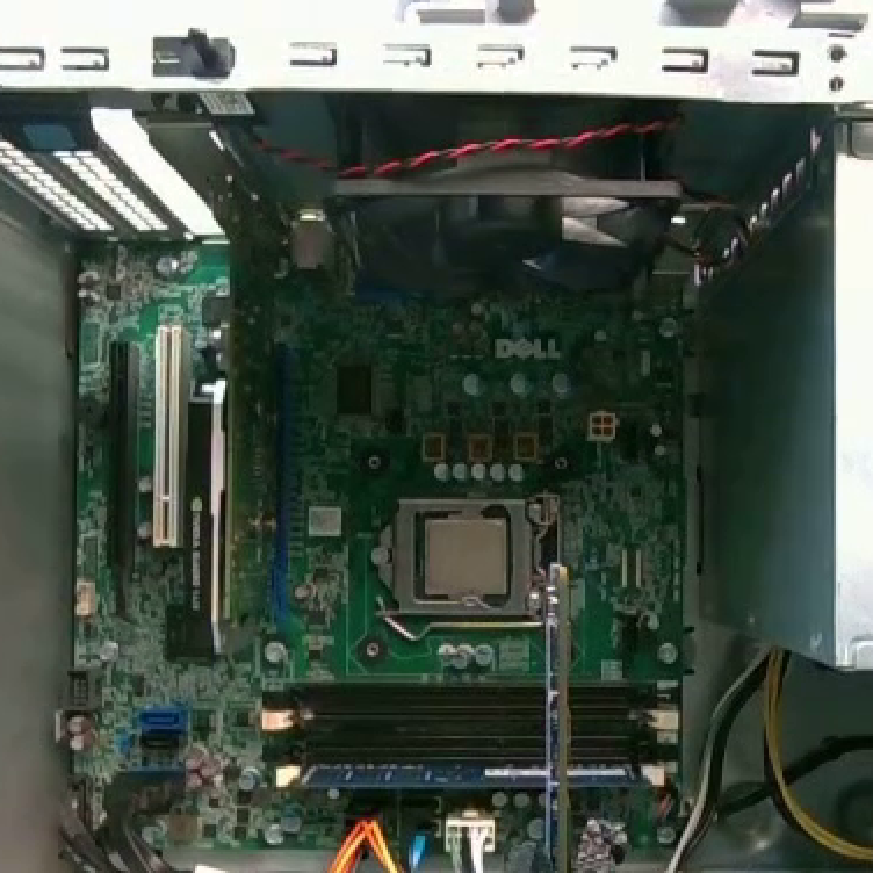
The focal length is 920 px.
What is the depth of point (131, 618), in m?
0.360
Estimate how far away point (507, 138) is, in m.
0.228
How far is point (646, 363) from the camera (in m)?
0.371
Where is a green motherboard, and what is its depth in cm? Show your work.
Pixel: (419, 451)
Edge pixels: (76, 530), (684, 550)
Apparent size = √((684 − 76)² + (550 − 530)²) = 608 px
Physical size ≈ 24.4 cm
Depth = focal length × physical size / apparent size = 920 × 24.4 / 608 = 36.9 cm
